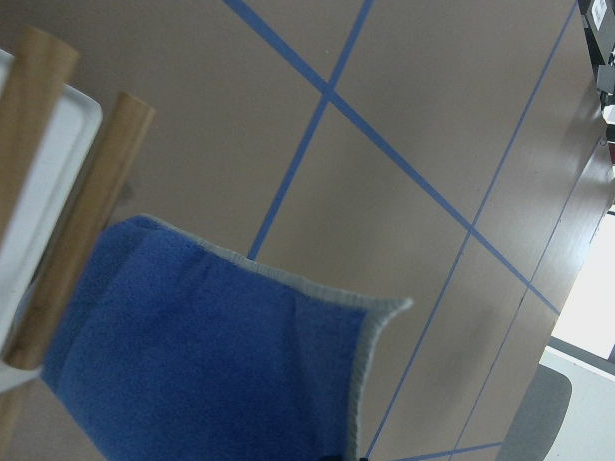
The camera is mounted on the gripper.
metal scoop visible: No
distance camera to the spot at pixel column 408, row 404: 74 centimeters
towel position in the image: column 211, row 362
the spot at pixel column 50, row 184 camera range: 27 centimeters
